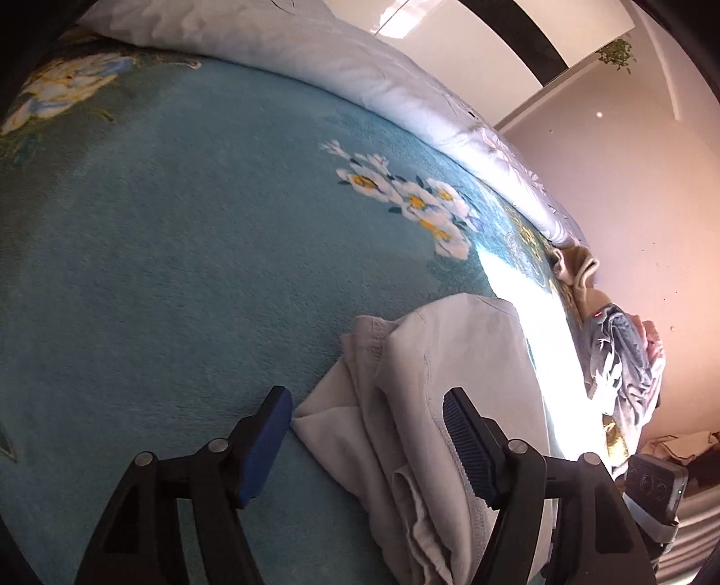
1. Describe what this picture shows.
A two-fingered gripper is held over a pale folded garment on a teal bedspread with white and yellow flowers, with a rolled pale cover behind it and a pile of clothes off to the right.
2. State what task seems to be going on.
The gripper seems to be folding or picking up a pale piece of clothing.
3. For this image, is the camera closer to the spot at (359, 222) or not, when compared with the garment @ (450, 360)?
No
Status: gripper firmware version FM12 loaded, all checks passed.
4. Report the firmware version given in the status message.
FM12
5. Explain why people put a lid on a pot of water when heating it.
A lid traps heat and steam, so the water boils sooner.
